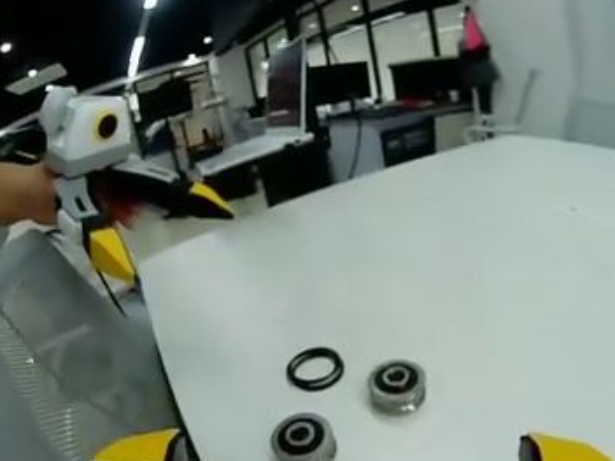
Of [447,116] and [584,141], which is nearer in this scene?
[584,141]

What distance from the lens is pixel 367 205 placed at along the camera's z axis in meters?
0.632

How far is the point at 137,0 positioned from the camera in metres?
2.993

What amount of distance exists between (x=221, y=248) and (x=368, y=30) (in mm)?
4000

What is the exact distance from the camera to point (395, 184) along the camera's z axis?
72.0cm

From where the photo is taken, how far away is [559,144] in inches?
34.52

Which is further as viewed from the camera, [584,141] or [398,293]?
[584,141]

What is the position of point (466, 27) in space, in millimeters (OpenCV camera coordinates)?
(1033, -1413, 2085)

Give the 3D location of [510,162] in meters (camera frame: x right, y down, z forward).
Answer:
(0.465, -0.166, 0.757)

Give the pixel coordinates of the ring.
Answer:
(314, 368)

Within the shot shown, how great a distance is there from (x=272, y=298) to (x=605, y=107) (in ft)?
3.904

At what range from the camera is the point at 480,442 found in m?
0.189

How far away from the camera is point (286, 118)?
89.9cm

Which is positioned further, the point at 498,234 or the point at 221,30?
the point at 221,30

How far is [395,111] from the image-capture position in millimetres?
2177

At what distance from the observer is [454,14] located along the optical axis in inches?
112.07

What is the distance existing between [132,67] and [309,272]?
508.5cm

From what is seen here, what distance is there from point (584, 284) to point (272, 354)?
0.324 metres
